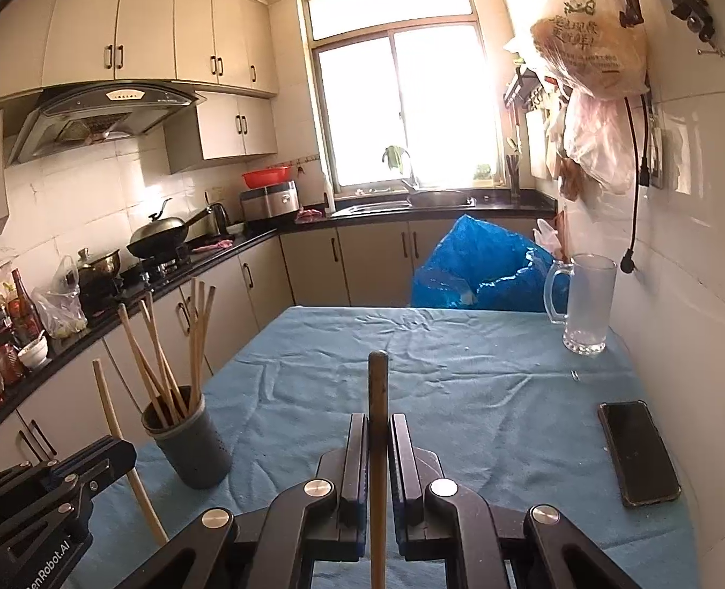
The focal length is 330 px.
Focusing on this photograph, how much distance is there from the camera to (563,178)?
0.903 metres

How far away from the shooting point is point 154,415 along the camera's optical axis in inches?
12.18

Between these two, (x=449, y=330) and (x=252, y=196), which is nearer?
(x=449, y=330)

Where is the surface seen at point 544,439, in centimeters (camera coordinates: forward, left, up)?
(31.3, -21.2, -16.2)

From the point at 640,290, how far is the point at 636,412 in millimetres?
376

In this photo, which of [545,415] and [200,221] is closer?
[545,415]

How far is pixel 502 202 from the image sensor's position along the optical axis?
1600 mm

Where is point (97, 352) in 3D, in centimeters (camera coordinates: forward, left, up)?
(77.6, 83.5, -14.7)

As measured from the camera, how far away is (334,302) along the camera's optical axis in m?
1.866

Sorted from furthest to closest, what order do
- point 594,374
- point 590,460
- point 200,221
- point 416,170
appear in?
1. point 416,170
2. point 200,221
3. point 594,374
4. point 590,460

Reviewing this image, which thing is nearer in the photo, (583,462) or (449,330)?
(583,462)

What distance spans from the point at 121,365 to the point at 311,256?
1.144 meters

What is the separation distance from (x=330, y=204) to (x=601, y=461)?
1.893 meters

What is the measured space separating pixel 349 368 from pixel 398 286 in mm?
1217

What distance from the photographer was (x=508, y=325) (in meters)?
0.568

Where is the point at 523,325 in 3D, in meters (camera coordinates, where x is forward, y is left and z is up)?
(0.559, -0.299, -0.050)

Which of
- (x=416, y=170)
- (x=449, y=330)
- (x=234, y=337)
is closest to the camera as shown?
(x=449, y=330)

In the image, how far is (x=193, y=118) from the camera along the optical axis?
1.432 m

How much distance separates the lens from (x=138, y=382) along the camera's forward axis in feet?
3.022

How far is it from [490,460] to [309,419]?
0.236 m

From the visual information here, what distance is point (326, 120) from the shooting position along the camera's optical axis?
2085mm

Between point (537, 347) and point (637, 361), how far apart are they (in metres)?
0.309

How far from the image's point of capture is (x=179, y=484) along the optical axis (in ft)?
1.018
